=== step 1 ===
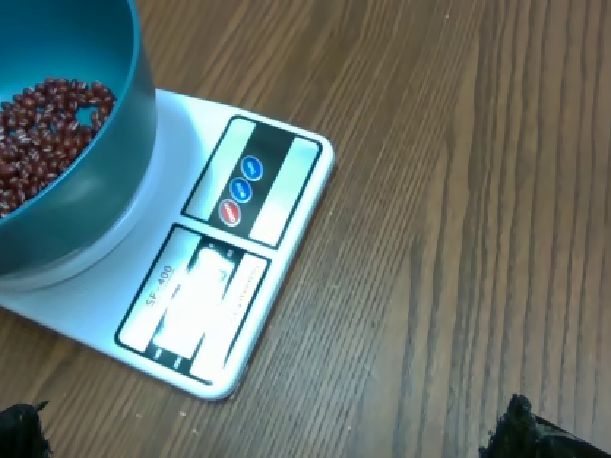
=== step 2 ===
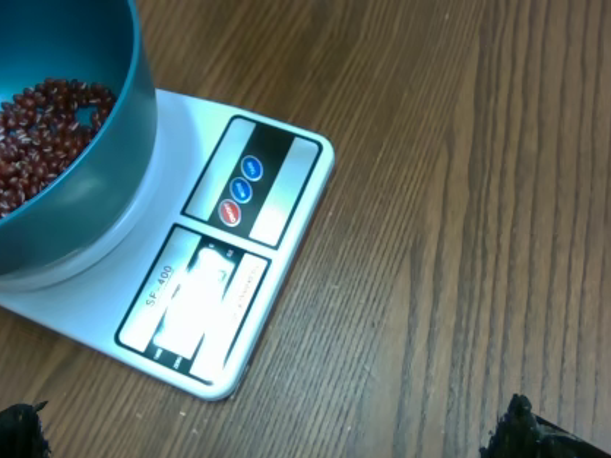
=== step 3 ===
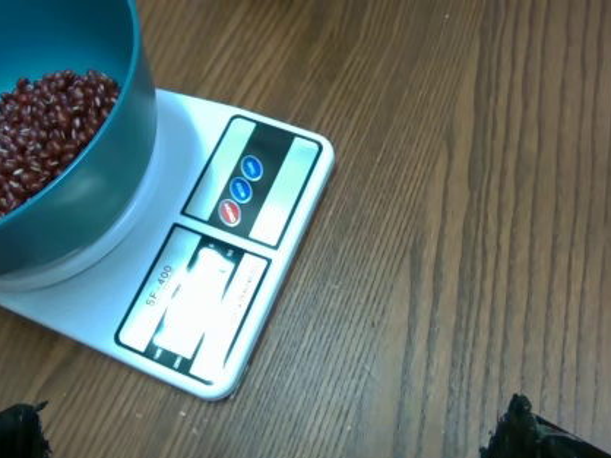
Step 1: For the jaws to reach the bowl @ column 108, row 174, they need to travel 6.7 cm left, 2.1 cm up and 11.5 cm forward.
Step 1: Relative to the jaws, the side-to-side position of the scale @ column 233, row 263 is 2.2 cm left.
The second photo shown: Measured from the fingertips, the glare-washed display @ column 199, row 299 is 14.5 cm away.
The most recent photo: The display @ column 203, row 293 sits 14.6 cm from the gripper's fingertips.
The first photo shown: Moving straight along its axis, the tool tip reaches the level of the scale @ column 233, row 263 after 14.5 cm.
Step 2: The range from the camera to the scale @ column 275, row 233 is 24.4 cm.
